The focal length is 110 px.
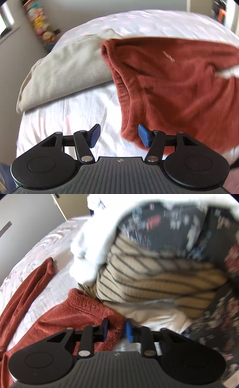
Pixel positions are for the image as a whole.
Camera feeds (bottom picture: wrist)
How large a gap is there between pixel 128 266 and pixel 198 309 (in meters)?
0.096

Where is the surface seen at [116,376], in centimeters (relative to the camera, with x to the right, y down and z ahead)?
(0.0, 3.7, 4.0)

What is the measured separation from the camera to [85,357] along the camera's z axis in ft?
0.176

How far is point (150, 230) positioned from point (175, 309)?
10.2cm

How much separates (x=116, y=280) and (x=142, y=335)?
0.263 ft

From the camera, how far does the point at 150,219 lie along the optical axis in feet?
0.313

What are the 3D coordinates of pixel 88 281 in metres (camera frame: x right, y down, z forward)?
(-0.052, -0.022, 0.199)

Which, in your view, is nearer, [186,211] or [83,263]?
[186,211]

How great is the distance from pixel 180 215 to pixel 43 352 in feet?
0.496

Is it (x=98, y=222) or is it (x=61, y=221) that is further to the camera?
(x=61, y=221)

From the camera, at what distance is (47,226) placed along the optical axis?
1283 mm

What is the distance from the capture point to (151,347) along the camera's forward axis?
63 mm

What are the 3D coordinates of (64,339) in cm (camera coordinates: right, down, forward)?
(-3.7, 3.2, 6.9)

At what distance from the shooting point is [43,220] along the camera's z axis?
3.874 ft

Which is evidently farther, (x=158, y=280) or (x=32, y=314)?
(x=32, y=314)

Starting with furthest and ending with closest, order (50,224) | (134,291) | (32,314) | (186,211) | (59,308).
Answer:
(50,224), (32,314), (59,308), (134,291), (186,211)

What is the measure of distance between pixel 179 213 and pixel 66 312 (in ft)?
0.663

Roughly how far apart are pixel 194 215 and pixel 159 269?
0.072 metres

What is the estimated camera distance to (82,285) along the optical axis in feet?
0.689

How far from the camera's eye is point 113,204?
130mm

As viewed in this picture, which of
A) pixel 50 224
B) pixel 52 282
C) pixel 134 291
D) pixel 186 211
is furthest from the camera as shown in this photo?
pixel 50 224

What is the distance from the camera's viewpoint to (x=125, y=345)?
0.148 m

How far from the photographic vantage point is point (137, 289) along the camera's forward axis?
0.125 m
